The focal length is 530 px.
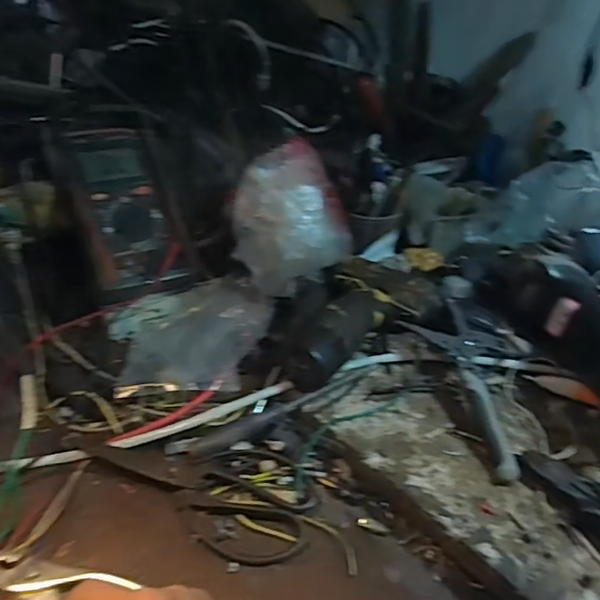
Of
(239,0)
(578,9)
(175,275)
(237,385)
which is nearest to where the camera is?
(237,385)

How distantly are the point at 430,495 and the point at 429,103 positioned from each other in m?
0.608

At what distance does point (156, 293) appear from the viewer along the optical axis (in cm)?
54.4

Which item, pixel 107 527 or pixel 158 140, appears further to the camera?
pixel 158 140

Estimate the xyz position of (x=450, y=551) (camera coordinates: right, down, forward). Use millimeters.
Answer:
(107, 180, 379)

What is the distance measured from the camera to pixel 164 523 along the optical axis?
39.1 centimetres

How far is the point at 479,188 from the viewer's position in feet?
2.359

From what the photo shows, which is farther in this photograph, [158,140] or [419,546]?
[158,140]

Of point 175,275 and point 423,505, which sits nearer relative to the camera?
point 423,505

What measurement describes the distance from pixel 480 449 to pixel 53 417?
355 millimetres

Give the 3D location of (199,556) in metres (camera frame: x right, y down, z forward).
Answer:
(-0.070, 0.181, 0.372)

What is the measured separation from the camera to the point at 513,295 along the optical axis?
564 millimetres

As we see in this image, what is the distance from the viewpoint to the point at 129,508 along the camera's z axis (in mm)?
401

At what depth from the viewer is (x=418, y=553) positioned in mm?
388

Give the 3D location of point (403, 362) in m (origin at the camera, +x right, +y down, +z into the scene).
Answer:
(0.102, 0.062, 0.518)

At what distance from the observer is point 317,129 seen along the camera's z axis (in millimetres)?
791

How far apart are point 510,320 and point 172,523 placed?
1.236 feet

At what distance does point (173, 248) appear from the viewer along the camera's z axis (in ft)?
1.782

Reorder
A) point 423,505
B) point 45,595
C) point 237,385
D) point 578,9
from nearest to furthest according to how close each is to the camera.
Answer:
1. point 45,595
2. point 423,505
3. point 237,385
4. point 578,9

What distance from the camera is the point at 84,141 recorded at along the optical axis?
0.551 meters

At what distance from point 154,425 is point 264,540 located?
0.455ft

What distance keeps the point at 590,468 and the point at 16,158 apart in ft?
1.993

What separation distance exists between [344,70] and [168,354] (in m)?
0.502
